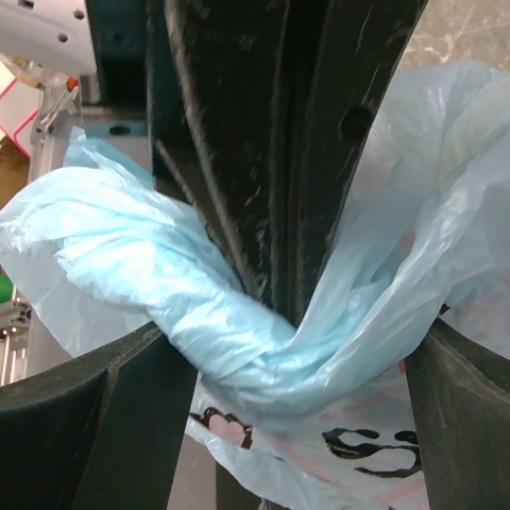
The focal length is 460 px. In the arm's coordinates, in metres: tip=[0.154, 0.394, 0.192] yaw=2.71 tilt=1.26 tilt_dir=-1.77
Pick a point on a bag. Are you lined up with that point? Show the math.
Bag: pixel (285, 351)
Where the gripper would land, going straight down: (300, 310)
Gap right in the picture ≈ 0.020 m, after correcting for the viewing angle (in raw pixels, the point is left of the landing spot)
Gap up in the picture ≈ -0.017 m
Picture right, in the arm's axes = (cos(yaw), sin(yaw)) = (cos(2.71), sin(2.71)) = (-0.908, 0.418)
Picture up, in the arm's axes = (-sin(yaw), cos(yaw)) = (-0.418, -0.908)
Move = gap right × picture right + gap up × picture up = 0.020 × (-0.908, 0.418) + (-0.017) × (-0.418, -0.908) = (-0.011, 0.024) m
New position = tip + move = (0.154, 0.394) + (-0.011, 0.024) = (0.143, 0.418) m
Distance to move = √((-0.011)² + 0.024²) = 0.026 m
Lined up (within 0.02 m)? 0.026 ≥ 0.02, so no
